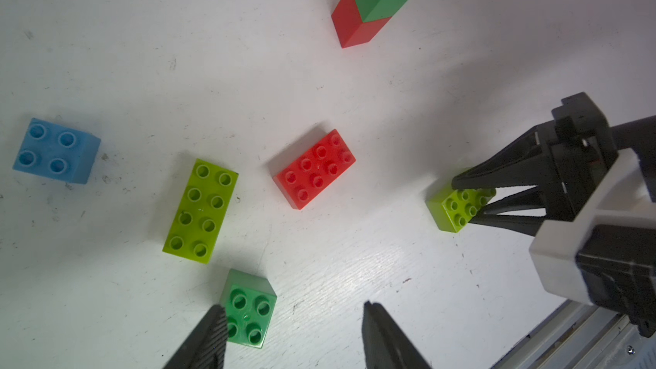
What's the actual width across the red brick at (314, 169)?
Answer: 1.3 inches
Tell me the distance between the camera and the blue brick at (57, 150).
A: 6.4 inches
B: 10.7 inches
Answer: A
How far is the dark green brick at (249, 310) from me, looking through this camera?
A: 6.5 inches
B: 3.1 inches
Answer: A
how far apart the dark green brick at (249, 310) and the blue brick at (57, 150)
A: 13.6 inches
B: 6.0 inches
C: 20.4 inches
D: 9.0 inches
Answer: B
Checking: how far is the red brick at (314, 169) from my camera right now?
A: 17.9 inches
B: 8.2 inches
C: 3.8 inches
D: 39.0 inches
Answer: B
